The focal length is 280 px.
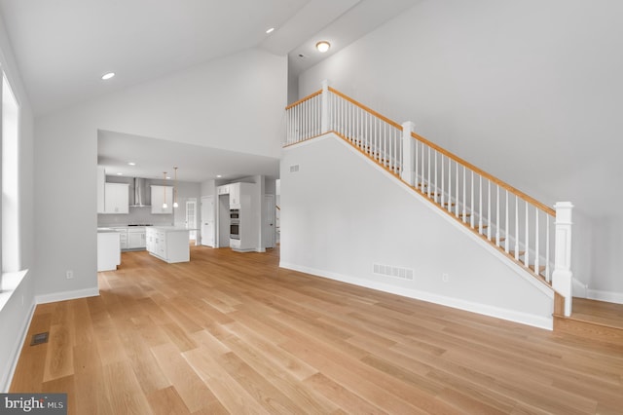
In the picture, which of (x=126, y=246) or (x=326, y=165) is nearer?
(x=326, y=165)

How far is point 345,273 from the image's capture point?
17.2ft

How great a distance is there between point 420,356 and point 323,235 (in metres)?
3.36

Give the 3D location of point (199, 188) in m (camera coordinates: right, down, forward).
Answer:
(-4.66, -0.79, 11.77)

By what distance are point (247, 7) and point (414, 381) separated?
4.42 m

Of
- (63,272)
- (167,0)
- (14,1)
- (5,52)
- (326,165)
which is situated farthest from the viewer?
(326,165)

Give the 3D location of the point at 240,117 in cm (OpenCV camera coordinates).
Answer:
(-147, -187, 589)

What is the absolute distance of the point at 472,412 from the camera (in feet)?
5.76

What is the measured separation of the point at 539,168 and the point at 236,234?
26.4ft

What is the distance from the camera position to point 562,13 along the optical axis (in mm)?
4000

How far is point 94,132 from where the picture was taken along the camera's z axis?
424 cm

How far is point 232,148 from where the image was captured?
5.75 metres

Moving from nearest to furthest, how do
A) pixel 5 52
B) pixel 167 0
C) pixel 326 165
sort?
pixel 5 52 < pixel 167 0 < pixel 326 165

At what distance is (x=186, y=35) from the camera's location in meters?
3.37

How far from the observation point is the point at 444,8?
5395mm

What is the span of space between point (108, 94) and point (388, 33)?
567cm

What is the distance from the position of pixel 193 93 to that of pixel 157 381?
469cm

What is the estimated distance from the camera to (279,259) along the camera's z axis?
24.2 feet

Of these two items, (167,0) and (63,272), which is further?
(63,272)

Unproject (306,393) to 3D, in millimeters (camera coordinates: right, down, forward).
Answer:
(-37, 1273, 1948)

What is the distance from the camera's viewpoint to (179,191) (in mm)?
11133

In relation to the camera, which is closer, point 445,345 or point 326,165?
point 445,345

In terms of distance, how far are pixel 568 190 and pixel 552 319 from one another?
2.01 meters
